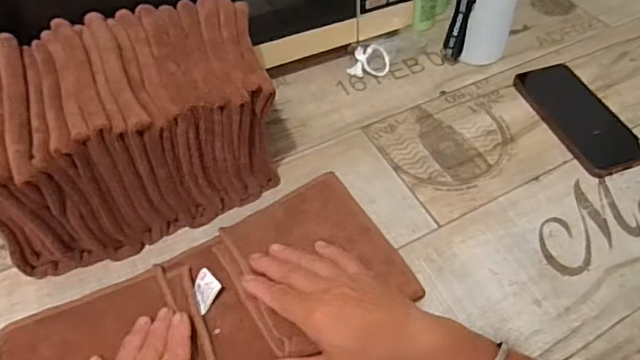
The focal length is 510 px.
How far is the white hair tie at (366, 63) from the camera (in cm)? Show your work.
Endpoints: (346, 69), (389, 69)
True size ≈ 5.3 cm
Size in the image = 389 - 346 = 43 px
Distance from the camera = focal length × true size / size in the image = 510 × 5.3 / 43 = 62.9 cm
